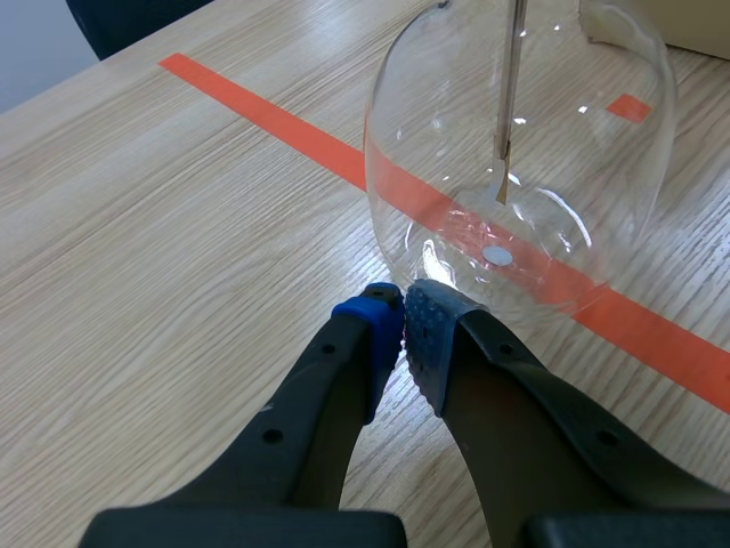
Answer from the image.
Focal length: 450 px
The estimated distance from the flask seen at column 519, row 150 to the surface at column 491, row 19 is 13.5cm.
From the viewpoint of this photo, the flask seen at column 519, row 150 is 22.0cm away.
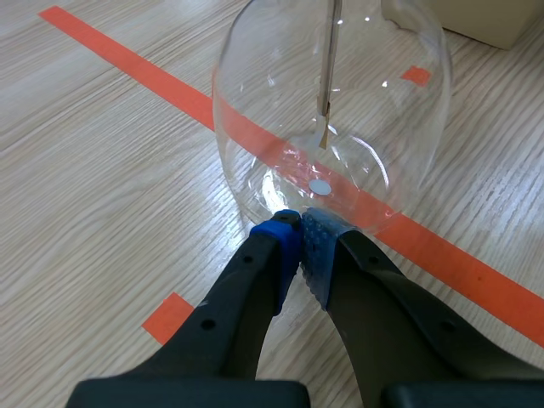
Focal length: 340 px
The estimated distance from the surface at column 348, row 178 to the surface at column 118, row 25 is 25.7cm.
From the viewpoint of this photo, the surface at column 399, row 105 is 20.8cm away.
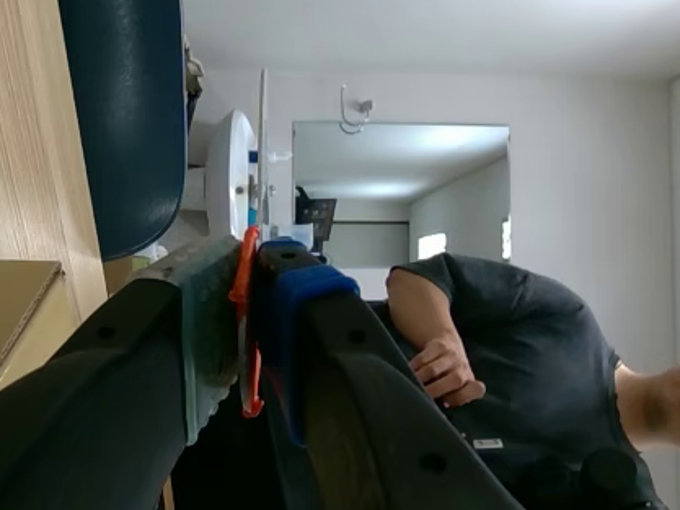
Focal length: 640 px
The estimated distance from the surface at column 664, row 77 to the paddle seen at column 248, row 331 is 328.5cm.
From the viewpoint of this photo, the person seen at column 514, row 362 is 108.8cm away.
